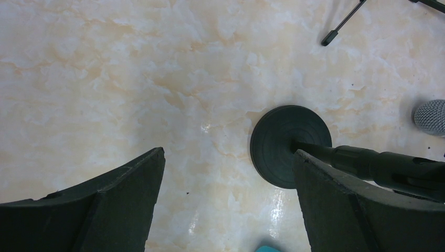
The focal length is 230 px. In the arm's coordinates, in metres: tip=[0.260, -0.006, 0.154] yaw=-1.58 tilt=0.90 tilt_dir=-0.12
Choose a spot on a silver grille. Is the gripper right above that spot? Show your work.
Silver grille: pixel (431, 117)
Spot straight below the gripper: (210, 144)
Error right in the image ≈ 0.293 m
Error up in the image ≈ 0.038 m
Image right, in the arm's axes = (cos(yaw), sin(yaw)) = (cos(-1.58), sin(-1.58)) = (-0.009, -1.000)
Image up, in the arm's axes = (-sin(yaw), cos(yaw)) = (1.000, -0.009)
Move = error right · image right + error up · image up = 0.293 · (-0.009, -1.000) + 0.038 · (1.000, -0.009) = (0.035, -0.293) m
New position = tip + move = (0.260, -0.006) + (0.035, -0.293) = (0.295, -0.299) m
Length of the move = √(0.035² + (-0.293)²) = 0.295 m
Lined up (within 0.02 m)? 0.295 ≥ 0.02, so no
